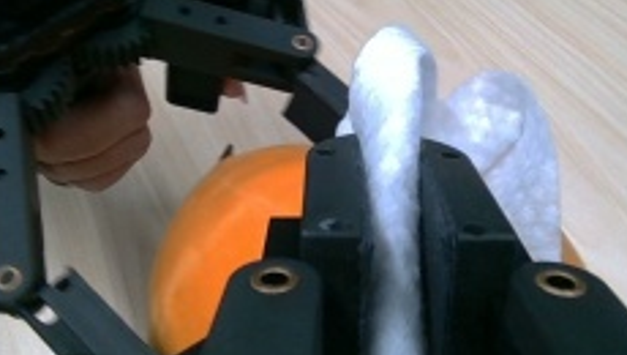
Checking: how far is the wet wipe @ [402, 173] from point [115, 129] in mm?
119
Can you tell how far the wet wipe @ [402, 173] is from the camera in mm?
96
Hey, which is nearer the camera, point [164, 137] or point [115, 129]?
point [115, 129]
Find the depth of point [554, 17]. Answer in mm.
333
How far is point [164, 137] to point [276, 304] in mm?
249
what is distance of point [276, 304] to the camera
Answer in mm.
65
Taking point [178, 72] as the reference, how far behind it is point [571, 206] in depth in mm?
74
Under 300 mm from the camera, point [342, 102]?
yes
